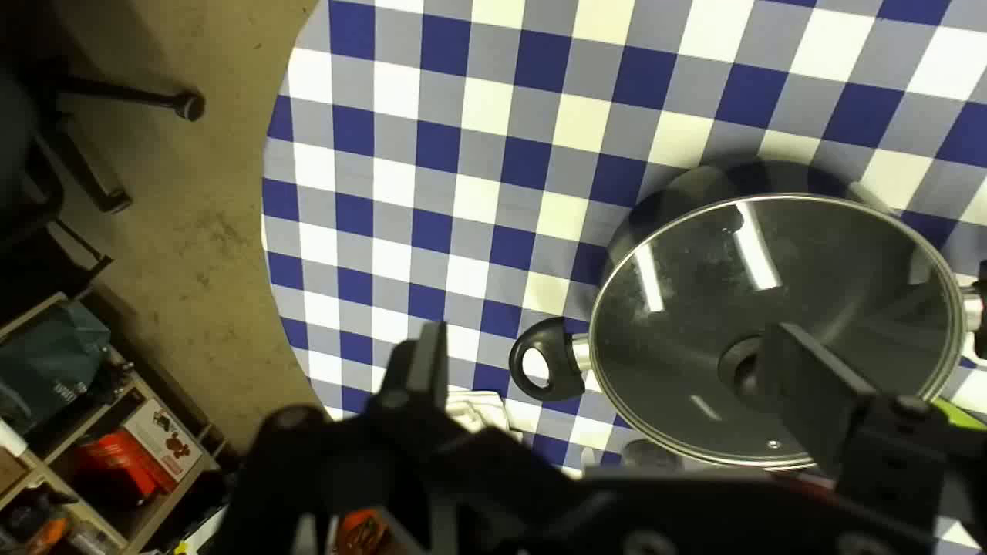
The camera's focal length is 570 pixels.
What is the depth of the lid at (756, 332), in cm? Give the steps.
Real size ≈ 24.6 cm
Edge pixels: (618, 408), (925, 241)
Size in the image = √((925 − 618)² + (408 − 241)²) = 349 px
Depth = focal length × real size ÷ size in the image = 570 × 24.6 ÷ 349 = 40.2 cm
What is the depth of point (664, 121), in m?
0.454
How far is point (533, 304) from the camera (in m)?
0.577
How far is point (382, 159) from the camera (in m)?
0.531
